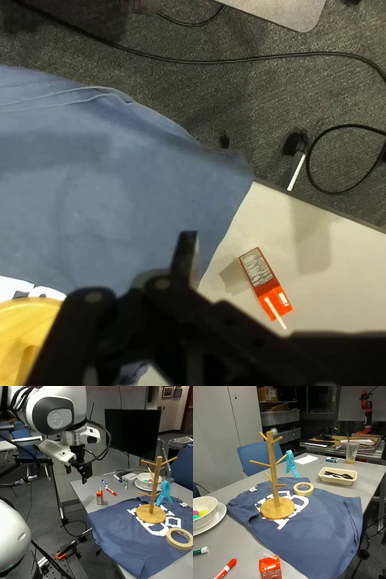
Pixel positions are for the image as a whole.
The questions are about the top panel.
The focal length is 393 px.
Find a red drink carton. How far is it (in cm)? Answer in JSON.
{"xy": [270, 287], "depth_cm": 48.2}
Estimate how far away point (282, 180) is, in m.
1.388
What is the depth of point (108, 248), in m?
0.496
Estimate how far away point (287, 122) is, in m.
1.301
